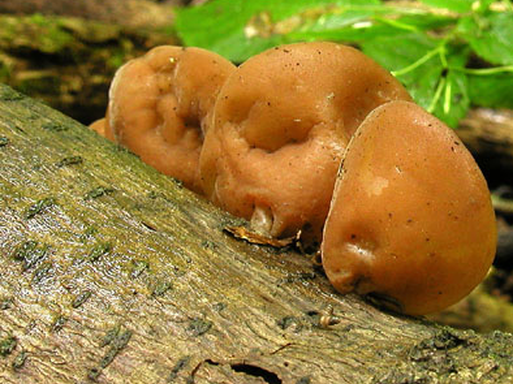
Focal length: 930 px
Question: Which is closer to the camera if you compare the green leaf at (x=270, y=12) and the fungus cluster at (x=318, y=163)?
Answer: the fungus cluster

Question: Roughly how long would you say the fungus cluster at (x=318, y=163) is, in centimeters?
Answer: 8.1 centimeters

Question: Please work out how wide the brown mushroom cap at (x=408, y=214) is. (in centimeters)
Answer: 3.9 centimeters

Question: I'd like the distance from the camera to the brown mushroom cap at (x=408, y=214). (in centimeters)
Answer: 16.6 centimeters

